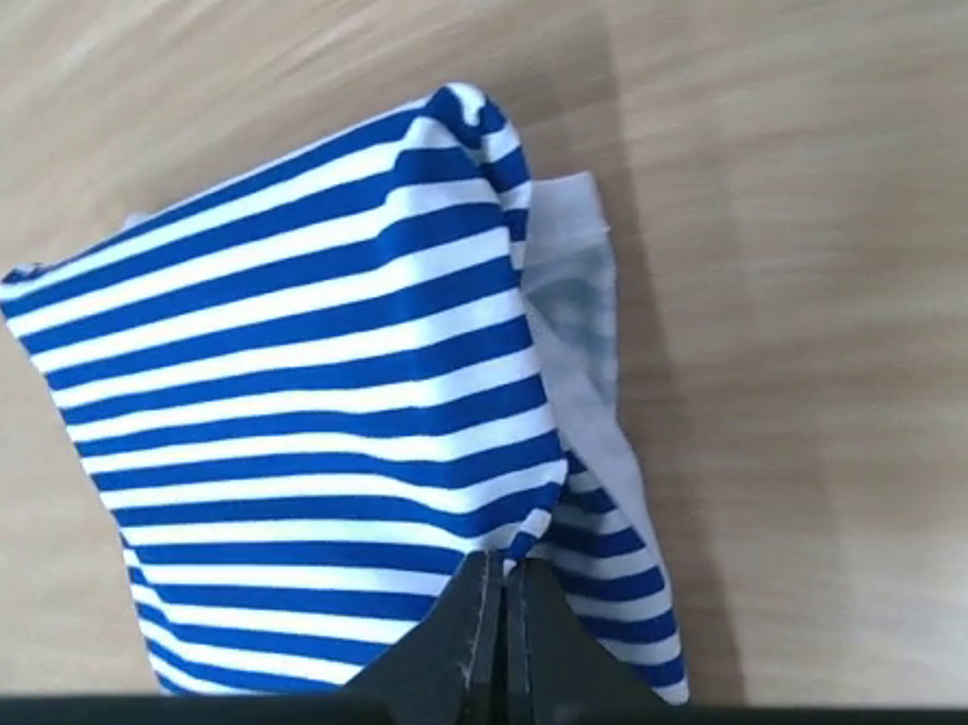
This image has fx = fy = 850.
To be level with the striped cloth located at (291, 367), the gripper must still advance five centimetres.
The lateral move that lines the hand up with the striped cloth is five centimetres left.
